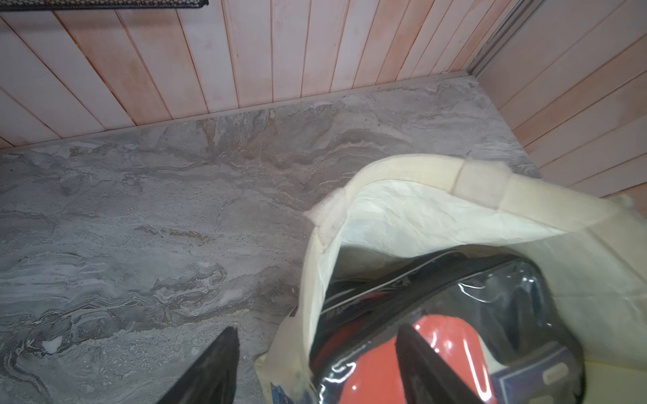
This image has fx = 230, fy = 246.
- to reach the canvas bag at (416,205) do the jaws go right?
- Yes
- Ignoring left-right and up-down, how far ahead of the fingers along the approach axis is the canvas bag? No need to be exact.
- Roughly 5 inches
